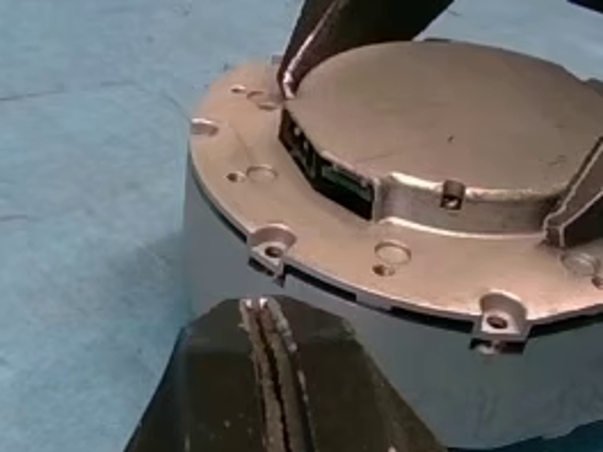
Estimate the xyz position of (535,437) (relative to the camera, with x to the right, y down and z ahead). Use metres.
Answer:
(0.037, 0.034, 0.151)

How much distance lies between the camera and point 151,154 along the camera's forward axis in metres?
0.223

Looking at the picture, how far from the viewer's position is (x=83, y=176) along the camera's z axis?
210mm

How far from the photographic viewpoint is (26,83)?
24.0cm

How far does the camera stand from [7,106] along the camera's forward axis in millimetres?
228

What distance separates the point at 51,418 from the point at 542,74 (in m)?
0.110

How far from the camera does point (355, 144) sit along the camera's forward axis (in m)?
0.150

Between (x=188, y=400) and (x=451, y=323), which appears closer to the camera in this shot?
(x=188, y=400)

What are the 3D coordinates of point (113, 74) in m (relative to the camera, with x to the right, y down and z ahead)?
(-0.055, -0.044, 0.255)

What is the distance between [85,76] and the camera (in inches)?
9.87

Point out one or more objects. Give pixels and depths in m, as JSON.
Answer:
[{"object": "motor housing", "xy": [448, 368], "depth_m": 0.136}]

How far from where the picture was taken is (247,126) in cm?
16.4

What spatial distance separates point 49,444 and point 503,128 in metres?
0.092

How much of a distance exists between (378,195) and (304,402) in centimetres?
7.0

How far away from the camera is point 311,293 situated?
0.135 metres

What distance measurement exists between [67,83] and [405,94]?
4.61 inches

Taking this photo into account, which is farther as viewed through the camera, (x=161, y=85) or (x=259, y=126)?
(x=161, y=85)
